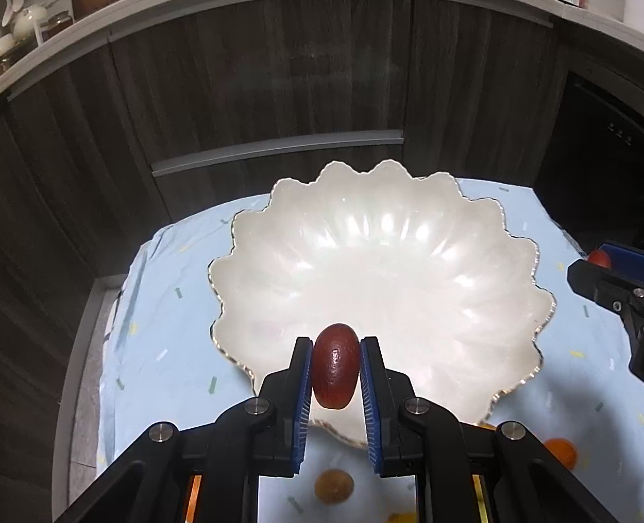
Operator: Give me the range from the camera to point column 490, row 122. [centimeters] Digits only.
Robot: 62.9
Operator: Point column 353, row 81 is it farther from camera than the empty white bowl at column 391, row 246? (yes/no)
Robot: yes
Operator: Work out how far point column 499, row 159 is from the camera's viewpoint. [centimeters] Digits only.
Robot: 70.8
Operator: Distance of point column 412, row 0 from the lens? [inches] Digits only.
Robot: 16.6
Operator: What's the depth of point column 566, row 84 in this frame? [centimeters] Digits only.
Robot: 48.2
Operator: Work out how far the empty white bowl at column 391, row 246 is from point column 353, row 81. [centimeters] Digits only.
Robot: 40.8
